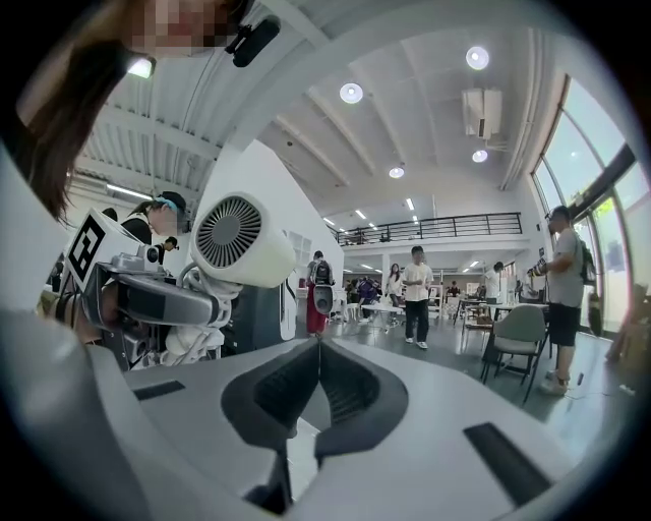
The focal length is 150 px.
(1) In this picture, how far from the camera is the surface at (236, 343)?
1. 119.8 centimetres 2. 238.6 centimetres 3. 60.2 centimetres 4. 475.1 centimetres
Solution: 1
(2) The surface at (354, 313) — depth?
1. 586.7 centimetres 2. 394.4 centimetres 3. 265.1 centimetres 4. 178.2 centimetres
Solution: 2
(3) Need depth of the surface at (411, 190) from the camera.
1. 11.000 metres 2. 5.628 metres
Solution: 2
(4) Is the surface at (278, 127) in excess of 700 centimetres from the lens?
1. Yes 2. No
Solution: 2
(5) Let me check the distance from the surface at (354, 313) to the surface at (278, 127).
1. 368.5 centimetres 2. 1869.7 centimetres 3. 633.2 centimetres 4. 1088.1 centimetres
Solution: 3
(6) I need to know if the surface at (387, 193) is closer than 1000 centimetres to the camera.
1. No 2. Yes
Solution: 2
